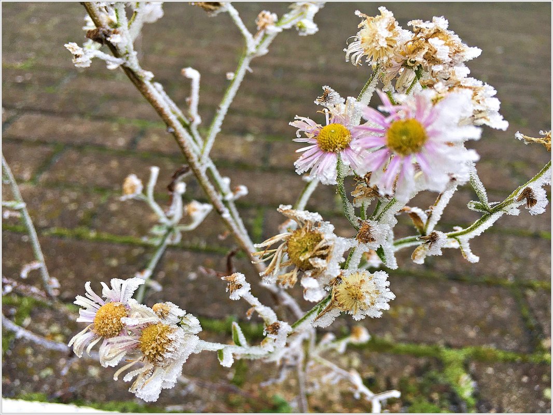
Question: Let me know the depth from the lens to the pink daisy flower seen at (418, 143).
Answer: 0.132 m

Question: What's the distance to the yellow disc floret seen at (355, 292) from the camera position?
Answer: 0.151 m

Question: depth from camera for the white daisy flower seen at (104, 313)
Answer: 0.155 m

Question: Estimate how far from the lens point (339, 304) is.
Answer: 0.152 m

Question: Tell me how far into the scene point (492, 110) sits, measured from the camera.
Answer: 0.143 m

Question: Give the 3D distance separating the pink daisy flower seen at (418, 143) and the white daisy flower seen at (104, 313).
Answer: 0.088 m

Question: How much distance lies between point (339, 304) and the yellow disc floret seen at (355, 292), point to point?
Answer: 0.005 m

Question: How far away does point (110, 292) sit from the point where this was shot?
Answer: 0.159 m

